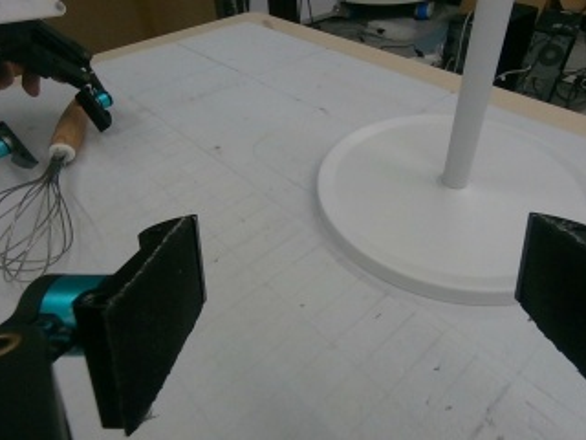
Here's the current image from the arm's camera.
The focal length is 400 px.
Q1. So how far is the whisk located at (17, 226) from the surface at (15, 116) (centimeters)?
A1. about 20.6 centimeters

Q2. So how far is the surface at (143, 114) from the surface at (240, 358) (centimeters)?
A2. about 31.5 centimeters

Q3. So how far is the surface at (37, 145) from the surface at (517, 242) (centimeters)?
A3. about 42.8 centimeters

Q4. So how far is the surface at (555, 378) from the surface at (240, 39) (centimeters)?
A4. about 56.9 centimeters

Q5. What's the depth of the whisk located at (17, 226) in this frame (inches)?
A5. about 12.2 inches

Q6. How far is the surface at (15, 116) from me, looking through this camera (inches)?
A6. about 17.7 inches

